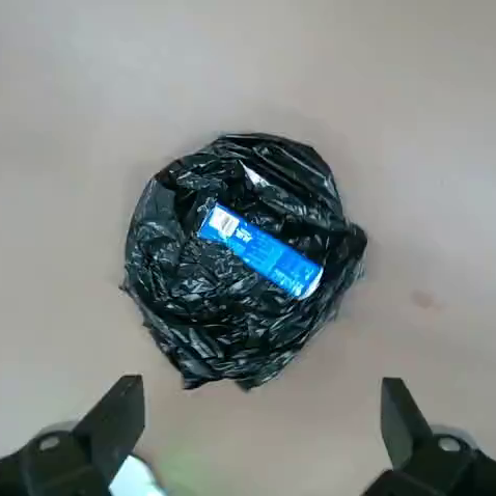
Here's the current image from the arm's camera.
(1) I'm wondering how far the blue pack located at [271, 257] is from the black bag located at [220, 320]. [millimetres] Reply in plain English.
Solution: From the black bag located at [220, 320] to the blue pack located at [271, 257] it is 152 millimetres.
